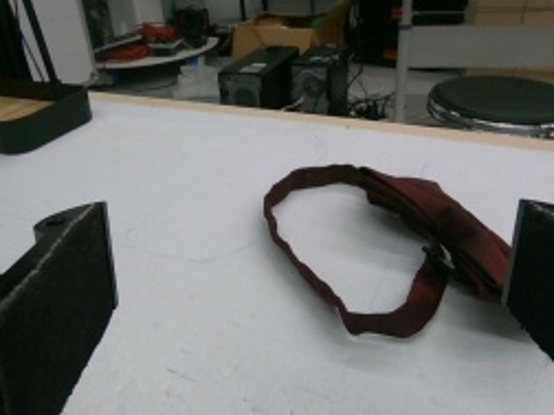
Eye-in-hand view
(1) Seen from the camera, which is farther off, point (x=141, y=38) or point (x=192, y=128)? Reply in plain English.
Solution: It's point (x=141, y=38).
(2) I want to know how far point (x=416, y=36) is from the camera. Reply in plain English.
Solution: I'd say 1735 millimetres.
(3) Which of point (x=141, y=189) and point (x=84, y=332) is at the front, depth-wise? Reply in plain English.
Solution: That would be point (x=84, y=332).
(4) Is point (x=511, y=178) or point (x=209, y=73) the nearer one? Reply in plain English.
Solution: Point (x=511, y=178), I think.
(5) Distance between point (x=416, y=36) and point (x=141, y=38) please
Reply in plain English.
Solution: Close to 1851 millimetres.
